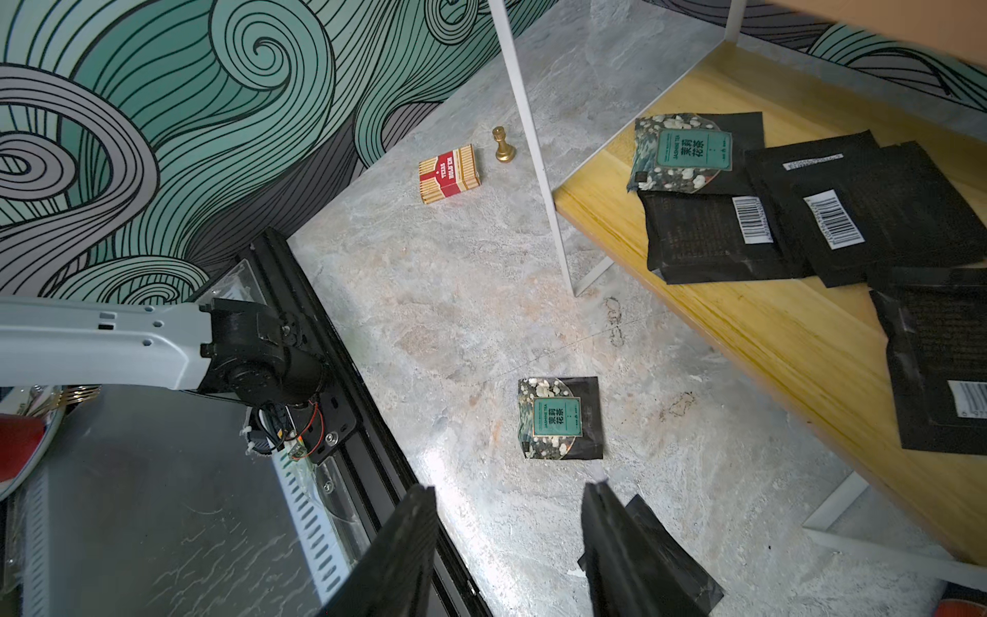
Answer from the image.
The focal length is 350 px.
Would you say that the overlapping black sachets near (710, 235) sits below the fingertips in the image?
no

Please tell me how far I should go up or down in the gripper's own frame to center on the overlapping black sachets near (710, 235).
up: 25 mm

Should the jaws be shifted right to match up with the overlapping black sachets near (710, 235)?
yes

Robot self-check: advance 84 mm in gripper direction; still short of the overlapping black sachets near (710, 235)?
yes

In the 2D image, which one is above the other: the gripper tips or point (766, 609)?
the gripper tips

